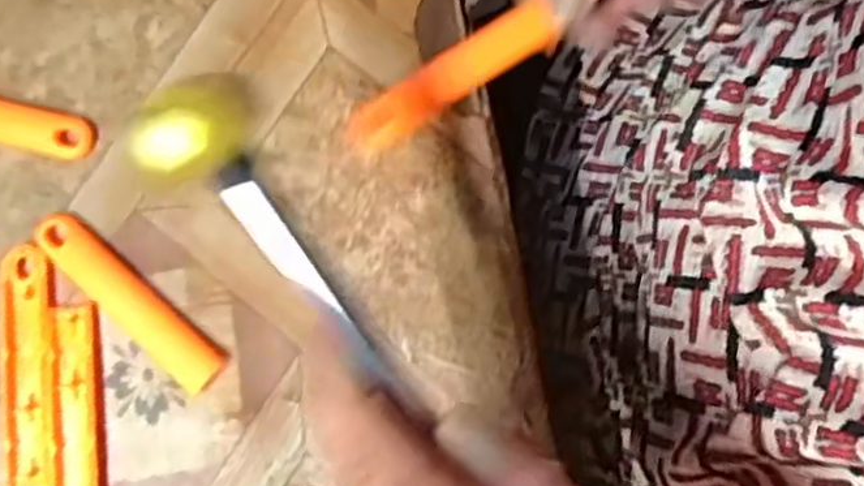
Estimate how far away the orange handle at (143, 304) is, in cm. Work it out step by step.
Opposite edges: (43, 221), (214, 381)
Real size ≈ 7.6 cm
Size in the image = √((214 - 43)² + (381 - 221)²) = 234 px
Focal length ≈ 830 px
Distance from the camera = focal length · real size / size in the image = 830 · 7.6 / 234 = 27.0 cm
